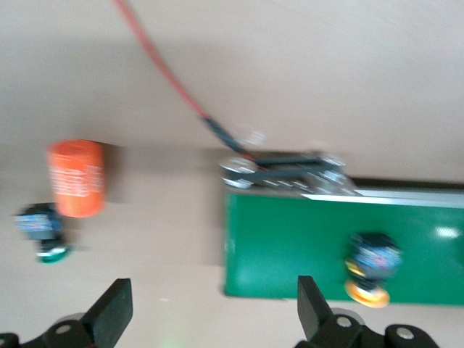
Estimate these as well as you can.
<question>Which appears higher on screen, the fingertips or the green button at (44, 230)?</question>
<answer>the green button at (44, 230)</answer>
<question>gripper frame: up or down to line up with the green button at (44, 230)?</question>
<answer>down</answer>
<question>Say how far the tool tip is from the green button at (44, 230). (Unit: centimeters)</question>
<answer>30.1 centimetres</answer>
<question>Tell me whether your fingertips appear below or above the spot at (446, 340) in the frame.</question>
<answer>above</answer>
